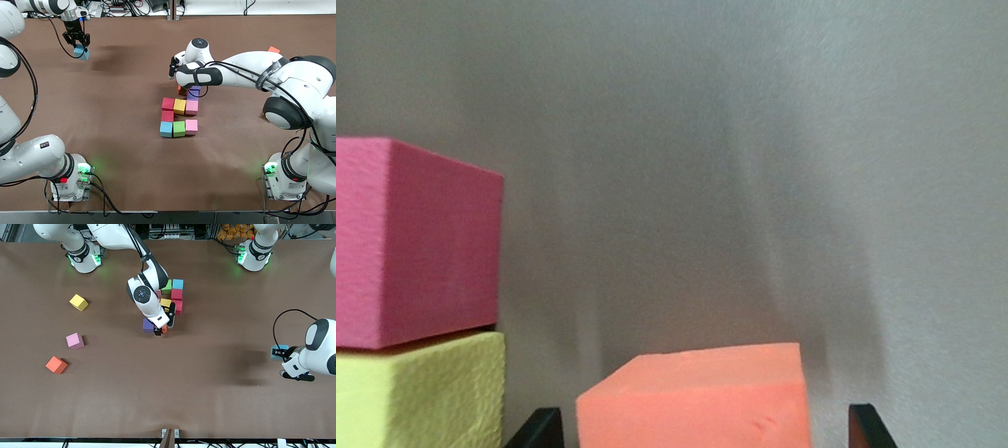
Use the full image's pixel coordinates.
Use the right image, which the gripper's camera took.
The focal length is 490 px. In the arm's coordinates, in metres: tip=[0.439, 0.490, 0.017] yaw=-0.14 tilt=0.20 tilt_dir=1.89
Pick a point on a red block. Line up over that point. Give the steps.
Red block: pixel (410, 241)
Where the gripper would land: (706, 413)
Offset right in the image ≈ -0.086 m
Offset up in the image ≈ 0.059 m
Image right, in the arm's axes = (cos(yaw), sin(yaw)) = (cos(-0.14), sin(-0.14)) = (0.990, -0.140)
Image up, in the arm's axes = (-sin(yaw), cos(yaw)) = (0.140, 0.990)
Move = offset right × image right + offset up × image up = -0.086 × (0.990, -0.140) + 0.059 × (0.140, 0.990) = (-0.077, 0.070) m
Goal = tip + move = (0.439, 0.490) + (-0.077, 0.070) = (0.362, 0.560) m
Length of the move = √((-0.077)² + 0.070²) = 0.104 m
Lined up to begin with (within 0.02 m)? 0.104 ≥ 0.02, so no
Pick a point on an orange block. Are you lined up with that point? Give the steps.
Orange block: pixel (699, 443)
Where the gripper would land: (706, 413)
Offset right in the image ≈ 0.005 m
Offset up in the image ≈ 0.007 m, after correcting for the viewing angle (in raw pixels, the point is below the landing spot)
Image right, in the arm's axes = (cos(yaw), sin(yaw)) = (cos(-0.14), sin(-0.14)) = (0.990, -0.140)
Image up, in the arm's axes = (-sin(yaw), cos(yaw)) = (0.140, 0.990)
Move = offset right × image right + offset up × image up = 0.005 × (0.990, -0.140) + 0.007 × (0.140, 0.990) = (0.006, 0.006) m
Goal = tip + move = (0.439, 0.490) + (0.006, 0.006) = (0.445, 0.496) m
Length of the move = √(0.006² + 0.006²) = 0.008 m
Lined up (within 0.02 m)? 0.008 < 0.02, so yes
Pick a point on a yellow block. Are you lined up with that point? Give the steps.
Yellow block: pixel (410, 417)
Where the gripper would land: (706, 413)
Offset right in the image ≈ -0.086 m
Offset up in the image ≈ 0.005 m
Image right, in the arm's axes = (cos(yaw), sin(yaw)) = (cos(-0.14), sin(-0.14)) = (0.990, -0.140)
Image up, in the arm's axes = (-sin(yaw), cos(yaw)) = (0.140, 0.990)
Move = offset right × image right + offset up × image up = -0.086 × (0.990, -0.140) + 0.005 × (0.140, 0.990) = (-0.084, 0.017) m
Goal = tip + move = (0.439, 0.490) + (-0.084, 0.017) = (0.355, 0.507) m
Length of the move = √((-0.084)² + 0.017²) = 0.086 m
Lined up (within 0.02 m)? 0.086 ≥ 0.02, so no
